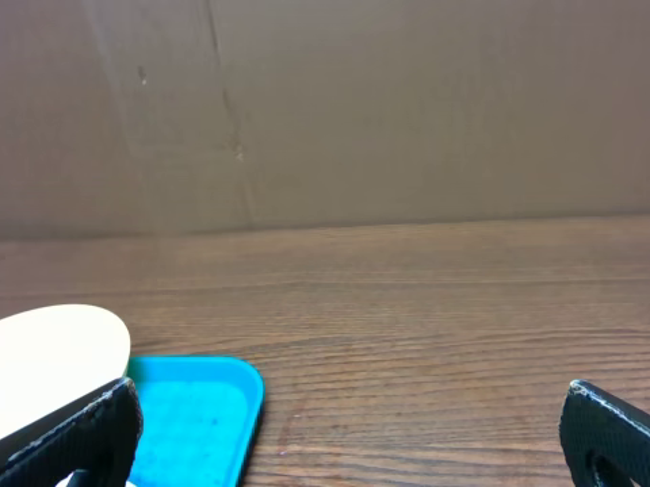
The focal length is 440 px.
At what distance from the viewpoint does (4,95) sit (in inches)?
23.50

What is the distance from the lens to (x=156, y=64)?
0.556 metres

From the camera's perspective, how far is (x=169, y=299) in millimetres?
501

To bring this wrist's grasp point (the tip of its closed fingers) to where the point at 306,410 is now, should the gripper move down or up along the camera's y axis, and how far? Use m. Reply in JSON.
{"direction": "down", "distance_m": 0.092}

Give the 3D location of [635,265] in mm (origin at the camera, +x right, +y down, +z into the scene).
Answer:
(343, 25, 463)

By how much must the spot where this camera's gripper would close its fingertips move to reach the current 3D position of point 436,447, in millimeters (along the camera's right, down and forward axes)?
(70, 102, 196)

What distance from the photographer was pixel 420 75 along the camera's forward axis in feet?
1.733

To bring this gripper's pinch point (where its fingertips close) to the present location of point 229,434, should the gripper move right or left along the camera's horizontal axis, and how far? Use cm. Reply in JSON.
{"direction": "left", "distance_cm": 7.2}

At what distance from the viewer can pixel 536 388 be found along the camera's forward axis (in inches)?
12.80

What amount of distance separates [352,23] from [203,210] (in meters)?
0.325

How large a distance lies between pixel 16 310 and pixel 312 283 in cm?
33.4

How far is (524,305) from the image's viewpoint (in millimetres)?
422

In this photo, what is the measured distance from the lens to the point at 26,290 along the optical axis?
55.3 centimetres

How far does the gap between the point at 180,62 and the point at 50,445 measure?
56.2 cm

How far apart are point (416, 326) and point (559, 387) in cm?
13.0

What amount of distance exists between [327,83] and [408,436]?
0.416 metres

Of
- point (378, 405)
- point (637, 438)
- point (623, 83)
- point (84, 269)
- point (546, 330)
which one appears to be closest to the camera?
point (637, 438)

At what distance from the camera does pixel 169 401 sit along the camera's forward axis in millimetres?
351

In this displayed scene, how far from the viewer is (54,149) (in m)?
0.627

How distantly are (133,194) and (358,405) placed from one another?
477 millimetres

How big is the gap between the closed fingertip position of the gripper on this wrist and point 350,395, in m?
0.260

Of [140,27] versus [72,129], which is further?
[72,129]

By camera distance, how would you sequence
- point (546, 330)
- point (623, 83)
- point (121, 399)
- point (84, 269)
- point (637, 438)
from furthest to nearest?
point (84, 269) → point (623, 83) → point (546, 330) → point (121, 399) → point (637, 438)

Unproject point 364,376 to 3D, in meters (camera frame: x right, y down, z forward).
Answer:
(0.033, 0.109, 0.359)

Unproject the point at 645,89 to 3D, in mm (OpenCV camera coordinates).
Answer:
(390, -187, 509)

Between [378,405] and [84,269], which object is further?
[84,269]

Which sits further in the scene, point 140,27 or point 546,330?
point 140,27
